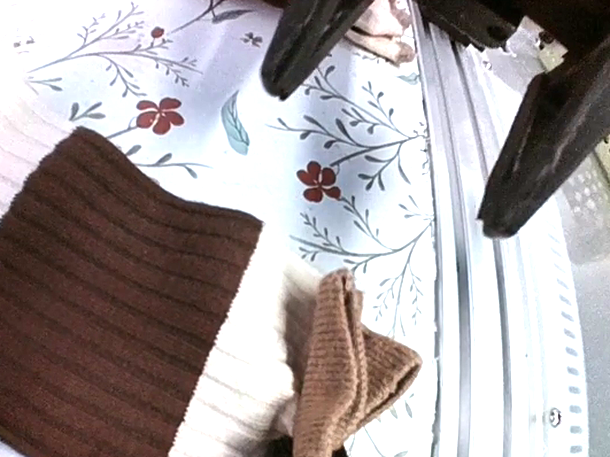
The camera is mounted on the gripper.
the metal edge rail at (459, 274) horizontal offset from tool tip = 6.6cm to the right.
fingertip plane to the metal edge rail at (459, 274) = 8.1cm.
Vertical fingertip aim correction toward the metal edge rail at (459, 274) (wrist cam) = Up.
